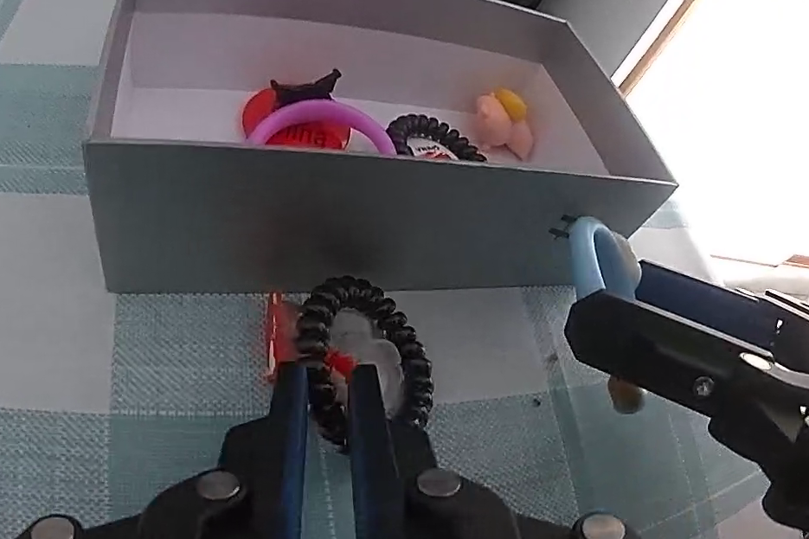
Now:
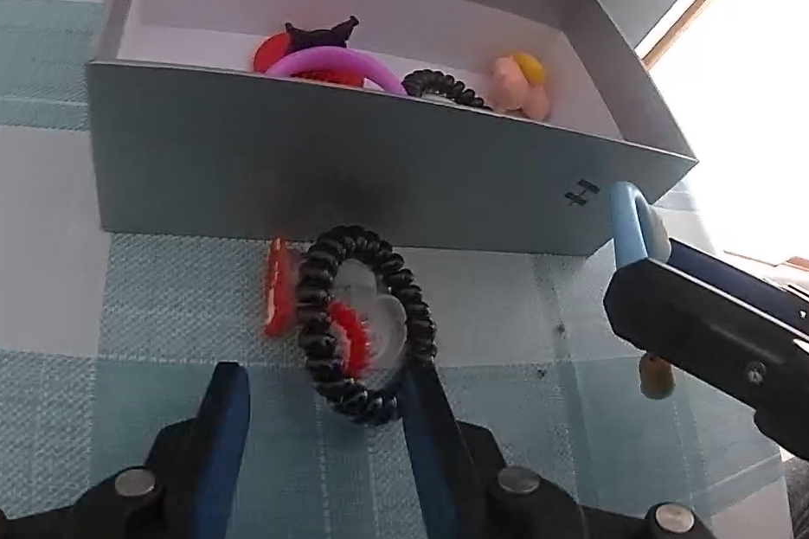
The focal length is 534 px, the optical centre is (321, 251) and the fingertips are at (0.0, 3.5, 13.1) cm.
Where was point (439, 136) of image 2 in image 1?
[424, 188]
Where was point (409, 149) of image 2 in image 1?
[396, 202]
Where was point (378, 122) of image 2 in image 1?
[364, 181]
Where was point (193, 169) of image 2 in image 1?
[191, 233]
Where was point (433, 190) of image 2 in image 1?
[422, 237]
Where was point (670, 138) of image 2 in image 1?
[649, 164]
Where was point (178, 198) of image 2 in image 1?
[178, 259]
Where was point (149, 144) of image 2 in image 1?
[149, 212]
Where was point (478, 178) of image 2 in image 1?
[463, 222]
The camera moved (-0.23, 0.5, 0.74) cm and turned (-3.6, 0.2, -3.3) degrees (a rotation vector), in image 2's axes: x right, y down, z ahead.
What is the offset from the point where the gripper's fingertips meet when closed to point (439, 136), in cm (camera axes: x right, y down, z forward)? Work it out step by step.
Match in image 1: (424, 188)
Lens distortion: too large to triangulate
Depth by eye ~ 12.2 cm
Right of the camera = (x - centre x) * depth / focal length = (439 - 321) * 12.2 / 534 = 2.7 cm
Down from the camera = (y - centre y) * depth / focal length = (136 - 251) * 12.2 / 534 = -2.6 cm
From the fingertips = (right, down, depth) - fingertips = (2.7, -2.6, 12.2) - (0.0, 3.5, 13.1) = (2.7, -6.1, -0.9) cm
Is that point where the fingertips would close? no
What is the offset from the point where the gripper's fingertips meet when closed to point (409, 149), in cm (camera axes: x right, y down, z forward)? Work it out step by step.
Match in image 1: (396, 202)
Lens distortion: too large to triangulate
Depth by eye ~ 12.5 cm
Right of the camera = (x - centre x) * depth / focal length = (409 - 321) * 12.5 / 534 = 2.1 cm
Down from the camera = (y - centre y) * depth / focal length = (149 - 251) * 12.5 / 534 = -2.4 cm
From the fingertips = (right, down, depth) - fingertips = (2.1, -2.4, 12.5) - (0.0, 3.5, 13.1) = (2.1, -5.9, -0.6) cm
Is that point where the fingertips would close? no
